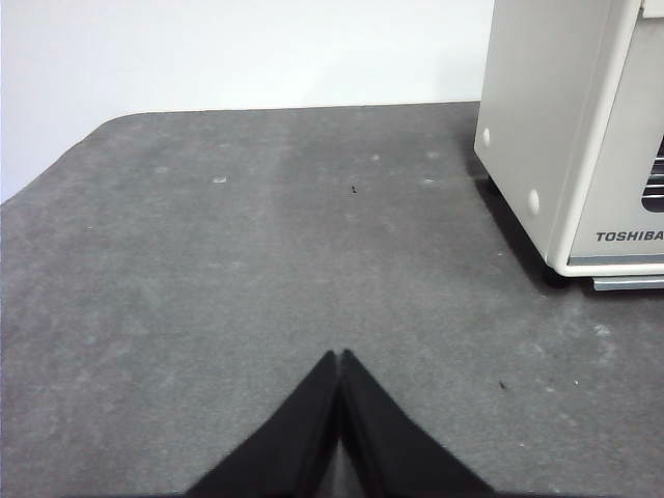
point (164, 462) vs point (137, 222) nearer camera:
Point (164, 462)
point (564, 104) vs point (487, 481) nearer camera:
Point (487, 481)
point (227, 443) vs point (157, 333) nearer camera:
Point (227, 443)
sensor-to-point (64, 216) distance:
44.6 cm
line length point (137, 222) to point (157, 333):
16.2 cm
